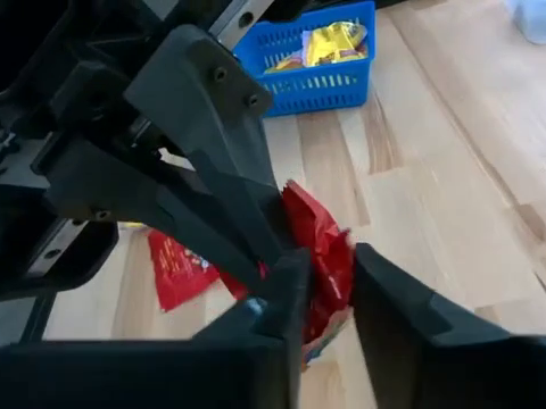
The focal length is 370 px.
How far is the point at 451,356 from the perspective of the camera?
52 millimetres

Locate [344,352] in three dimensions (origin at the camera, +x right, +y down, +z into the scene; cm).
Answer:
(4.4, 9.1, 22.5)

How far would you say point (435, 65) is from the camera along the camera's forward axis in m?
0.371

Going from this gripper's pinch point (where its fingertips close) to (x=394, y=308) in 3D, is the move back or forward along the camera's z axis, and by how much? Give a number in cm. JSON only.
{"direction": "back", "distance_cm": 3.7}

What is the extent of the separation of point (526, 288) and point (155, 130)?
225mm

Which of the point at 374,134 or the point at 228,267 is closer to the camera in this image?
the point at 228,267

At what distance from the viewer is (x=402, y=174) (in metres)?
0.297

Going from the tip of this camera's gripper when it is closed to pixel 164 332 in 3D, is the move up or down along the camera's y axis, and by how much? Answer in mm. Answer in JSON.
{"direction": "down", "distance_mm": 75}

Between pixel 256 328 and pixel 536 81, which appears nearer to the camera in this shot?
pixel 256 328

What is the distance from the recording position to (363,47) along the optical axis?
0.366 meters

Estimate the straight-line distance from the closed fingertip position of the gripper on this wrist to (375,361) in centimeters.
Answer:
3.1

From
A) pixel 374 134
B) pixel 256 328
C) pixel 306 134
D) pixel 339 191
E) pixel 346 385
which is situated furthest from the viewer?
pixel 306 134

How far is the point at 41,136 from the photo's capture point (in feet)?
0.428

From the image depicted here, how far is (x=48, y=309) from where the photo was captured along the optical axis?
0.321m

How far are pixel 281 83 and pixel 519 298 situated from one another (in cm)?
26.5

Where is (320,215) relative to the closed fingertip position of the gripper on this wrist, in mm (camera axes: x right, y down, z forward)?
(-4, -14, 8)

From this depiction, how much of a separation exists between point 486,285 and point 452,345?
0.201 m

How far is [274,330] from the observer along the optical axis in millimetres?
61

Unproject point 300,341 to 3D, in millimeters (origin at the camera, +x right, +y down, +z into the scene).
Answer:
(6, 28, 75)

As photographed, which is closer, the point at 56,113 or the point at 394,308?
the point at 394,308

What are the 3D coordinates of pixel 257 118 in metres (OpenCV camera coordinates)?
(-0.006, -0.035, 0.153)

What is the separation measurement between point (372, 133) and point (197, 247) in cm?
25.9

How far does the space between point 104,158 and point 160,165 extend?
0.067 ft

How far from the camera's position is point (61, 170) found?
0.398 ft

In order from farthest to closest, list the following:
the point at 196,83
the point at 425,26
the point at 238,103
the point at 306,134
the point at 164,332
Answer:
the point at 425,26 → the point at 306,134 → the point at 164,332 → the point at 238,103 → the point at 196,83

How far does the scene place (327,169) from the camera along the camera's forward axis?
1.068 feet

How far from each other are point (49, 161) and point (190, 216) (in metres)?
0.052
